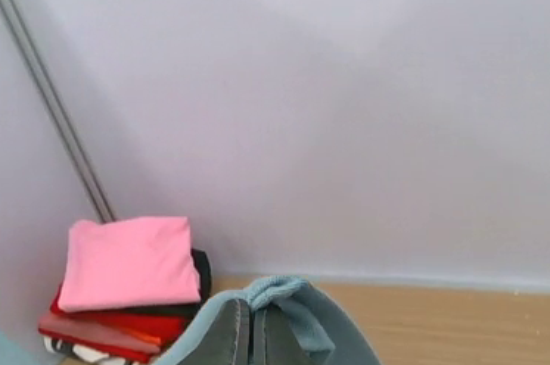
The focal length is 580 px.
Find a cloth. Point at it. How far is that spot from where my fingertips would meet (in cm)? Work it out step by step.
Where the fingertips would meet: pixel (252, 309), depth ≈ 14.9 cm
Cloth: pixel (129, 262), depth ≈ 101.9 cm
Ahead = object depth - fingertip depth = 101.9 - 14.9 = 87.0 cm
Right of the fingertips ≈ -23.4 cm
Down from the fingertips ≈ 2.3 cm
Total distance = √(ahead² + right² + down²) = √(87.0² + (-23.4)² + 2.3²) = 90.1 cm
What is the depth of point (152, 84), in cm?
102.2
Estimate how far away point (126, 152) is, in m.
1.15
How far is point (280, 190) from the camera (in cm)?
103.7
